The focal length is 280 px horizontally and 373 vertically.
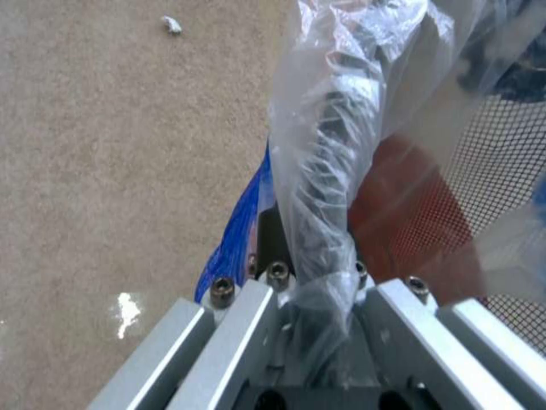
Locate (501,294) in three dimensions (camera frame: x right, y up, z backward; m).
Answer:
(0.158, -0.046, -0.192)

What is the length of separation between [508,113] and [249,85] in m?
0.424

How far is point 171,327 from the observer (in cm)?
7.5

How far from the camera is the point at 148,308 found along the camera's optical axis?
35.3cm

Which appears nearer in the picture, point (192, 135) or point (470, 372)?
point (470, 372)

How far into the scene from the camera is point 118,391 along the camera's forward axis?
6.1 centimetres

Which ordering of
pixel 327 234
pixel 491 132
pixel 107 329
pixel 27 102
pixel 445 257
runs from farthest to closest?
pixel 27 102, pixel 107 329, pixel 445 257, pixel 491 132, pixel 327 234

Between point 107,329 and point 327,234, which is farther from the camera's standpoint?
point 107,329

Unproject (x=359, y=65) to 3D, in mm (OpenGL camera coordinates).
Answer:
(30, 37, -98)

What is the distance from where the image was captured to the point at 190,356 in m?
0.075

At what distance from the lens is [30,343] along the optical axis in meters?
0.313

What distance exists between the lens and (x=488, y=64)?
14.2 cm

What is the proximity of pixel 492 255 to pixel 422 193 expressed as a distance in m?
0.055

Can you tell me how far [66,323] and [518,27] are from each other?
1.453ft

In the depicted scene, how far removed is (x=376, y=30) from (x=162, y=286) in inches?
13.66

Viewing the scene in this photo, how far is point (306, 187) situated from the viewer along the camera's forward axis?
9.5 centimetres

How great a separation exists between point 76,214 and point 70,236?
0.024 metres

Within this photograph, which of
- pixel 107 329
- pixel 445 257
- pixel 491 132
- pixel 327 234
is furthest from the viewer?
pixel 107 329

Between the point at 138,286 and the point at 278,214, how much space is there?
0.311 m

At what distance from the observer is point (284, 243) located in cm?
10.7

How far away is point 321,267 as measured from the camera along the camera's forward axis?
9.3 cm

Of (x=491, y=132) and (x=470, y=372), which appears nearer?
(x=470, y=372)

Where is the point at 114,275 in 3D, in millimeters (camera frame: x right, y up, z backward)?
(-205, -68, -356)
